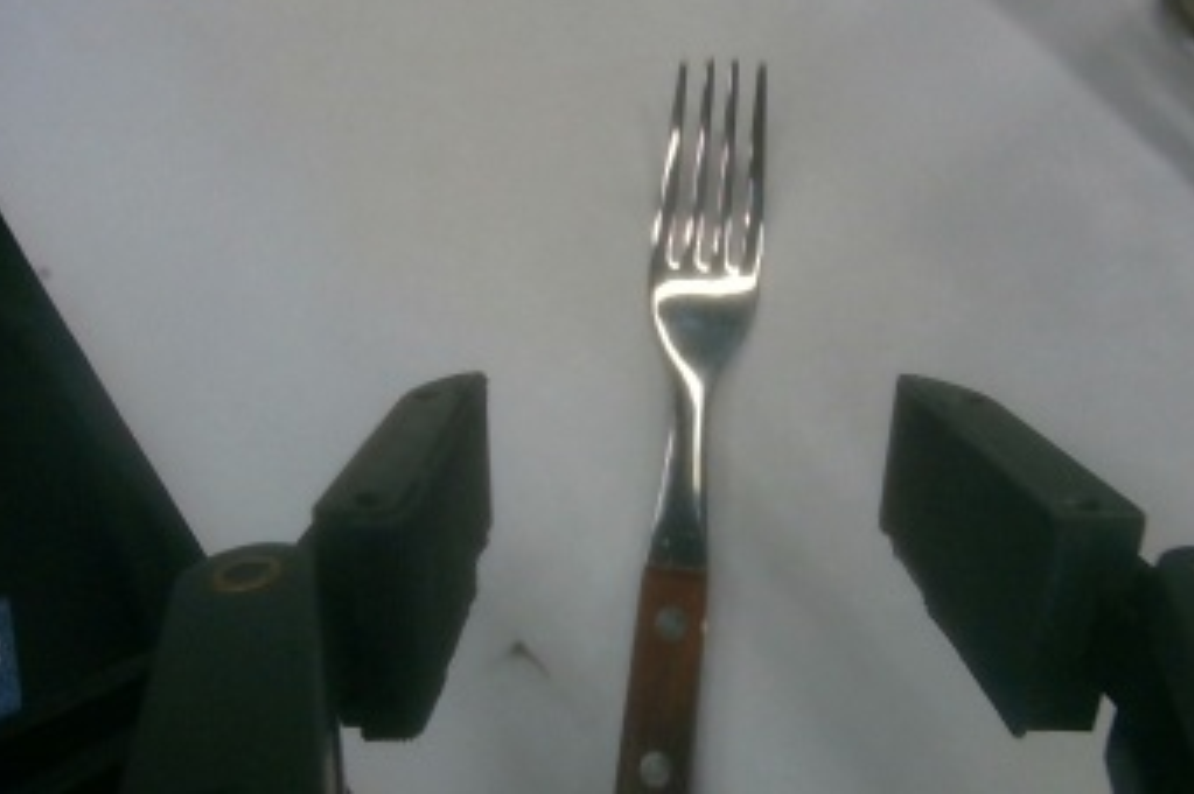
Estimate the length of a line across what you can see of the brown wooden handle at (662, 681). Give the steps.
Physical span: about 1.3 cm
Edges: (631, 678), (697, 686)
Span in the image = sqrt((697 - 631)^2 + (686 - 678)^2) = 66 px
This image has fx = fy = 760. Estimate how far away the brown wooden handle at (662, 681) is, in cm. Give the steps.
Depth = focal length * physical span / span in the image = 760 * 1.3 / 66 = 15.0 cm
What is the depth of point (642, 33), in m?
0.18
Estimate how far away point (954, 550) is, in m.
0.08
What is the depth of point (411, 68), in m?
0.19
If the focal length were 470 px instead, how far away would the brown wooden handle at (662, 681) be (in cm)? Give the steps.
Depth = focal length * physical span / span in the image = 470 * 1.3 / 66 = 9.3 cm
